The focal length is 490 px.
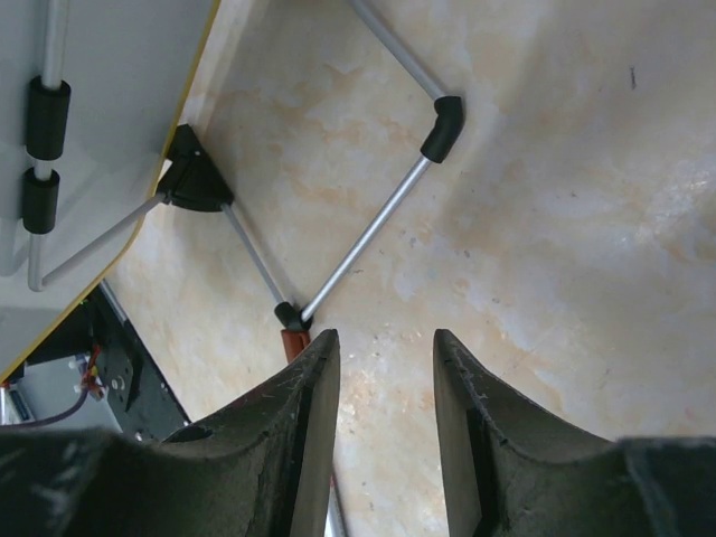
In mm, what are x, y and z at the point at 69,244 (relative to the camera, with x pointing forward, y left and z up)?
(256, 145, 12)

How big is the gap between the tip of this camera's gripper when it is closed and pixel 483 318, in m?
0.06

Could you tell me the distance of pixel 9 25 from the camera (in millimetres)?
155

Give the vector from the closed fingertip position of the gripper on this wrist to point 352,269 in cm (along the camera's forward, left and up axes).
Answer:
(9.5, 1.1, 2.1)

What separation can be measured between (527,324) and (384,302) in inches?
2.90

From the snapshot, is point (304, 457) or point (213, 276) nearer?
point (304, 457)

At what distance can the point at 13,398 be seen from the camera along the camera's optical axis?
79.5cm

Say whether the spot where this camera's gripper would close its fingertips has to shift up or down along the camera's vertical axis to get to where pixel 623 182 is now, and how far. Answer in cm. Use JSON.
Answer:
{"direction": "up", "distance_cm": 4.9}

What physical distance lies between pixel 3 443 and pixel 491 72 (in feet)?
0.59

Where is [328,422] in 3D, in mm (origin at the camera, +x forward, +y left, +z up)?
(113, 7, -36)

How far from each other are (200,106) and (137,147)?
80 millimetres

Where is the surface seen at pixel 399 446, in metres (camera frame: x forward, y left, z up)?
(0.239, -0.021, -0.089)

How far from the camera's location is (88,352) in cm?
51.0

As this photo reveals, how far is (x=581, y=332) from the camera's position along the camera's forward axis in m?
0.17

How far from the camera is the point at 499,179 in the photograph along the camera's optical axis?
180mm

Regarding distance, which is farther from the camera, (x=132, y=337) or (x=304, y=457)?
(x=132, y=337)

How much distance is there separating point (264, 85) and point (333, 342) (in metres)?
0.19

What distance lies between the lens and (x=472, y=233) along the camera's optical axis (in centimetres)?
19.2

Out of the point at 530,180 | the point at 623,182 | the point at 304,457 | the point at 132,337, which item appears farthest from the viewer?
the point at 132,337

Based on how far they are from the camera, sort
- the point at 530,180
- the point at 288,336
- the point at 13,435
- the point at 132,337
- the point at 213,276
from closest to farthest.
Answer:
the point at 13,435 < the point at 530,180 < the point at 288,336 < the point at 213,276 < the point at 132,337

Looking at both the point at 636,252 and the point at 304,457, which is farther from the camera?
the point at 636,252

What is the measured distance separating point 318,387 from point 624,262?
0.11m

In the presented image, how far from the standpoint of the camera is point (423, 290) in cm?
21.4

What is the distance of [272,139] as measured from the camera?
275mm

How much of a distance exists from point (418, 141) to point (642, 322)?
4.41 inches

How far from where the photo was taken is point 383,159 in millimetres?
220

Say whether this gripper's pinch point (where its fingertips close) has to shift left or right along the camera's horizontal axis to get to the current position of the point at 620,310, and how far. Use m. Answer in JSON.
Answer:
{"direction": "right", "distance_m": 0.079}
